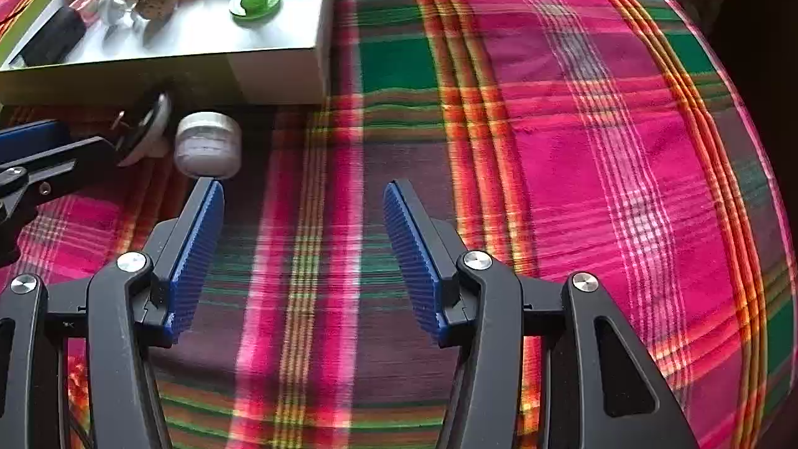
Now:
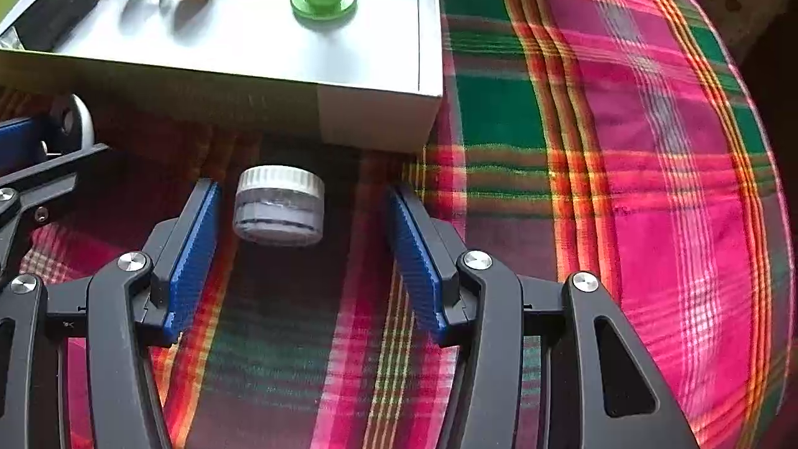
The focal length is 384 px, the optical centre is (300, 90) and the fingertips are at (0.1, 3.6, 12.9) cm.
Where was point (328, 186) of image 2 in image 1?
[246, 130]
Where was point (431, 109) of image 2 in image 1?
[312, 59]
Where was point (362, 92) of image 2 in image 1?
[259, 54]
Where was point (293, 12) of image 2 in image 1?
[231, 17]
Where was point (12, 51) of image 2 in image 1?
[22, 70]
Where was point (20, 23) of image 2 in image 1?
[25, 52]
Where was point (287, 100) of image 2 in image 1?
[213, 73]
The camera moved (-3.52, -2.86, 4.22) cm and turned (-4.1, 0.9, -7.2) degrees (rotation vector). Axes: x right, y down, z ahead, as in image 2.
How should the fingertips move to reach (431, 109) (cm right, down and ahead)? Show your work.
Match in image 1: (312, 59)
Lens distortion: small
Corrected for the turn = (312, 59) rotated by (4.1, -0.9, 7.2) degrees = (312, 33)
Shift in x = 312 - 431 = -119 px
Pixels from centre = 312 - 300 = 12 px
Depth = (focal length × move right - pixels from centre × move ahead) / shift = (384 × (-3.52) - 12 × 4.22) / (-119) = (-1351.68 - 50.64) / (-119) = -1402.32 / (-119) = 11.8 cm
Right of the camera ≈ 4.2 cm
Down from the camera ≈ 0.6 cm
From the fingertips = (right, down, depth) - fingertips = (4.2, 0.6, 11.8) - (0.1, 3.6, 12.9) = (4.1, -3.0, -1.1) cm
Would closing now pinch that exact spot? no
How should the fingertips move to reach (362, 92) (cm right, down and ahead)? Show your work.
Match in image 1: (259, 54)
Lens distortion: small
Corrected for the turn = (259, 54) rotated by (4.1, -0.9, 7.2) degrees = (259, 21)
Shift in x = 259 - 362 = -103 px
Pixels from centre = 259 - 300 = -41 px
Depth = (focal length × move right - pixels from centre × move ahead) / shift = (384 × (-3.52) - (-41) × 4.22) / (-103) = (-1351.68 - (-173.02)) / (-103) = -1178.66 / (-103) = 11.4 cm
Right of the camera = (x - centre x) × depth / focal length = (362 - 300) × 11.4 / 384 = 1.8 cm
Down from the camera = (y - centre y) × depth / focal length = (92 - 90) × 11.4 / 384 = 0.1 cm
From the fingertips = (right, down, depth) - fingertips = (1.8, 0.1, 11.4) - (0.1, 3.6, 12.9) = (1.7, -3.5, -1.5) cm
Would closing now pinch that exact spot? no
